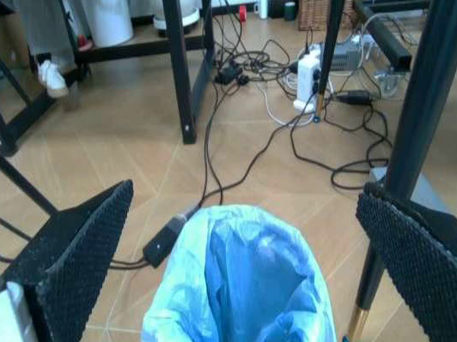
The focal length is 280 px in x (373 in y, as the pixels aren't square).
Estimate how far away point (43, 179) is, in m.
1.106
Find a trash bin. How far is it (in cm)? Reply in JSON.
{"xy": [241, 303], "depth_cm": 49.6}
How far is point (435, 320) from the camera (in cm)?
8.2
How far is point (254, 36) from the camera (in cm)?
201.5
